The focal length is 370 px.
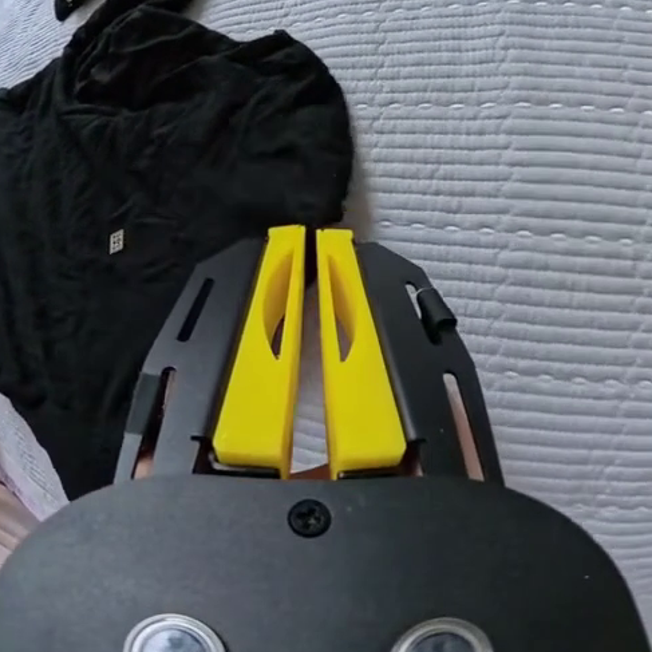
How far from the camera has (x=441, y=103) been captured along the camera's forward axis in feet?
0.573

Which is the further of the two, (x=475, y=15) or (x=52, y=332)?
(x=52, y=332)

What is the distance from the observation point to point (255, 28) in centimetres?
20.7

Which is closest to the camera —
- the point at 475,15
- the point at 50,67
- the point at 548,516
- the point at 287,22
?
the point at 548,516

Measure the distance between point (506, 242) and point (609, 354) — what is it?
0.080 m

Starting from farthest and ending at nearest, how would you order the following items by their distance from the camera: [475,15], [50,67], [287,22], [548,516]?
[50,67], [287,22], [475,15], [548,516]

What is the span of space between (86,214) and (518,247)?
320 millimetres

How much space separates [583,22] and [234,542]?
267 mm

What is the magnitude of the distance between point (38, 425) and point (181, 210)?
290mm

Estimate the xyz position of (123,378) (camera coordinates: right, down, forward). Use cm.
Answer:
(-15.1, 4.6, 26.3)

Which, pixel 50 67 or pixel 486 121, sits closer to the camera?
pixel 486 121

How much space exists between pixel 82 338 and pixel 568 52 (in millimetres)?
403

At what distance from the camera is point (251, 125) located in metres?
0.200

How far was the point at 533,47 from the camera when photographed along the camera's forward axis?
0.486 ft

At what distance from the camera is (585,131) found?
148 millimetres

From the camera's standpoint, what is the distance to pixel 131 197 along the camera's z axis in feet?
0.799

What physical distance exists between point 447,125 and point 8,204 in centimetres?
46.0

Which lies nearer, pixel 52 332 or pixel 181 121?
pixel 181 121

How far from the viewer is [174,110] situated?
0.721 ft

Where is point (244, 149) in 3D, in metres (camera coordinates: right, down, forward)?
(-0.050, -0.105, 0.204)

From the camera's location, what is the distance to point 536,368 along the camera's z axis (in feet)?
0.577

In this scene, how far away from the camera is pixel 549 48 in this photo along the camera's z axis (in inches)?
5.72

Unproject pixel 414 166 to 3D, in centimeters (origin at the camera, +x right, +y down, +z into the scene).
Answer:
(4.9, -8.4, 18.5)
